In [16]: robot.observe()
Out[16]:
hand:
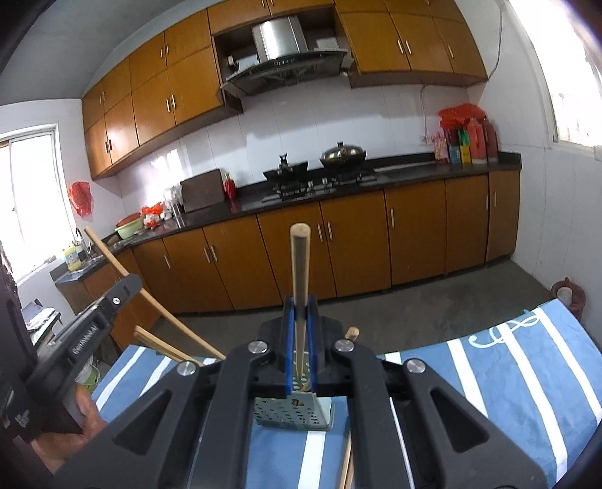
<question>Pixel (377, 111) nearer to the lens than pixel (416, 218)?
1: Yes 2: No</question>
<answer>2: No</answer>
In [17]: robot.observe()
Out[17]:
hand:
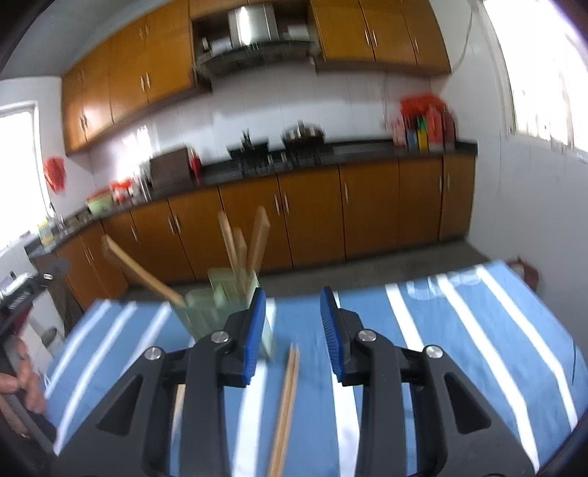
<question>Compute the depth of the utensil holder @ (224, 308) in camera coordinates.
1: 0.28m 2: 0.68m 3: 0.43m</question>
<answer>1: 0.28m</answer>
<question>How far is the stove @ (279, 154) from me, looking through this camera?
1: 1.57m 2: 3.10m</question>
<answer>1: 1.57m</answer>
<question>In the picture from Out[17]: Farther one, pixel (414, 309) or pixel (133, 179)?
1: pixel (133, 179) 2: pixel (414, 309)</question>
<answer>1: pixel (133, 179)</answer>
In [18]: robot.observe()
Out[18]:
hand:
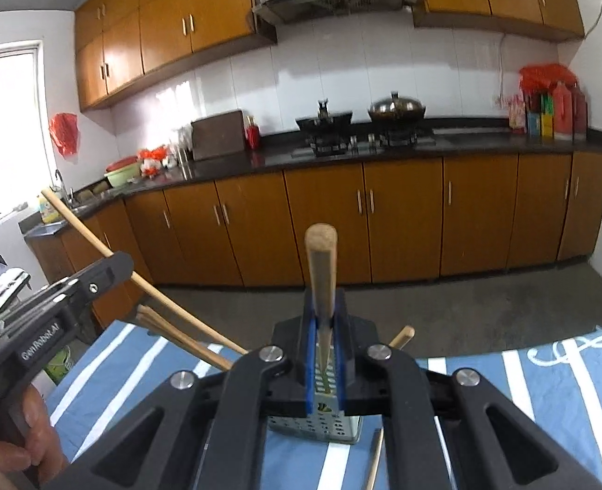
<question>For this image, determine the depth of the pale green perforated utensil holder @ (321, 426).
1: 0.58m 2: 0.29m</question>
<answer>2: 0.29m</answer>
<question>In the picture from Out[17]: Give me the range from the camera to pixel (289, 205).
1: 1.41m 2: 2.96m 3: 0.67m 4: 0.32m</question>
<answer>1: 1.41m</answer>
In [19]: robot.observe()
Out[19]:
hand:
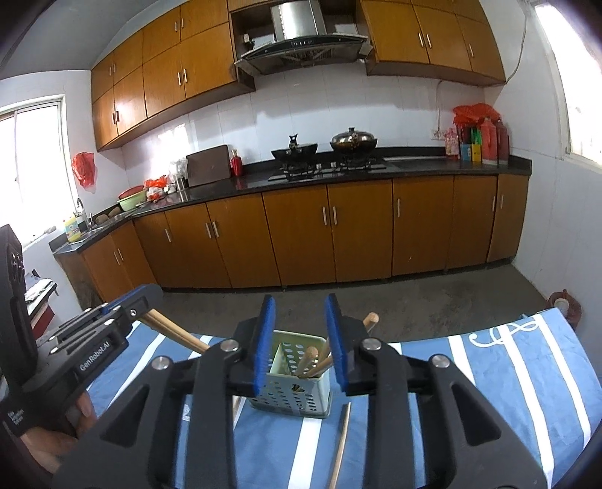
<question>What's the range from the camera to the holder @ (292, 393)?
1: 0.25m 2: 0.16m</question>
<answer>1: 0.25m</answer>
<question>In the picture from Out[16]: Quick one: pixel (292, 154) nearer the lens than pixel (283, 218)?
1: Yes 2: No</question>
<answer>2: No</answer>
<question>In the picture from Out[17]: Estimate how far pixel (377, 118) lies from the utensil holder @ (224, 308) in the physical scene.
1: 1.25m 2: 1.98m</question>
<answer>2: 1.98m</answer>
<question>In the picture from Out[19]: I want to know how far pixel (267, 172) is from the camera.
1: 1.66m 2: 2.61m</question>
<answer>1: 1.66m</answer>
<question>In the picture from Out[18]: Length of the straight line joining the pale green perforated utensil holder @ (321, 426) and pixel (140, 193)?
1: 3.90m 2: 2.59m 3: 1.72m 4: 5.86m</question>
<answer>3: 1.72m</answer>
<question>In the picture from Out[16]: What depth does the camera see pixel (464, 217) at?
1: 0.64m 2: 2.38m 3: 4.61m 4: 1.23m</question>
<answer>4: 1.23m</answer>
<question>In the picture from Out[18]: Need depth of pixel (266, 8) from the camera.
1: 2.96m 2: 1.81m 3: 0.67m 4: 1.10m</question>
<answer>4: 1.10m</answer>
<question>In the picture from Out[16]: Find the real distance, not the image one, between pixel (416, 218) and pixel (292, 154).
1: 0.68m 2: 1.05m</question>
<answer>2: 1.05m</answer>
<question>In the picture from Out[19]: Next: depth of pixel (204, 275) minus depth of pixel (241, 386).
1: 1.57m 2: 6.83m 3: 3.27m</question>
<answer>1: 1.57m</answer>
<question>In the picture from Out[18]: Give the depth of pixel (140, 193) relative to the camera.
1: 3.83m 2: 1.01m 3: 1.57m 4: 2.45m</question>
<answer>3: 1.57m</answer>
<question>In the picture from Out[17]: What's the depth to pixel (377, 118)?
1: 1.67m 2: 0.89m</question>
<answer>1: 1.67m</answer>
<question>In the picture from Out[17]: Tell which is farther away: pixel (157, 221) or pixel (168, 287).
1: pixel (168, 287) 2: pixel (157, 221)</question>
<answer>1: pixel (168, 287)</answer>
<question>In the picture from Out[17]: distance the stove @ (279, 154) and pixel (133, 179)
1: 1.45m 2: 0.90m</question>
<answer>1: 1.45m</answer>
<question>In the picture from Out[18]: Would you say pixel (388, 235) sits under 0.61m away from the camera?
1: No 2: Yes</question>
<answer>1: No</answer>
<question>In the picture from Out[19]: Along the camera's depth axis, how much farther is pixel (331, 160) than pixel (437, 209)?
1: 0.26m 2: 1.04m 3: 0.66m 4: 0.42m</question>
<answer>1: 0.26m</answer>
